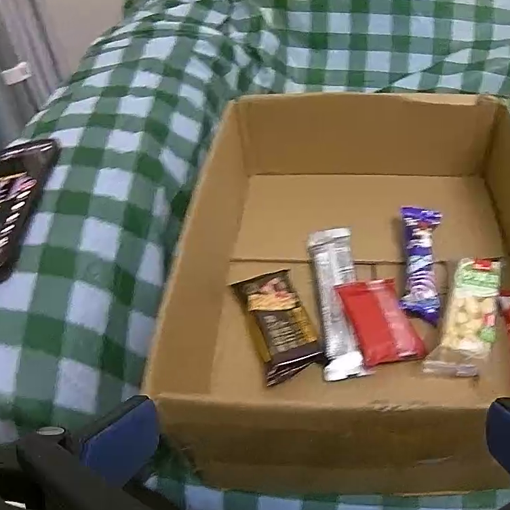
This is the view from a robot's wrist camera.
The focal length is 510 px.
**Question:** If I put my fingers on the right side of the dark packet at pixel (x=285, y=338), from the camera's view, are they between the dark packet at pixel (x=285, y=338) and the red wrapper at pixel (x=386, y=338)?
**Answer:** yes

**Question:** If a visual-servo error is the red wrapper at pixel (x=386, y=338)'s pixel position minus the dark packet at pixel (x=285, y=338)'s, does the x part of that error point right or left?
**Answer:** right

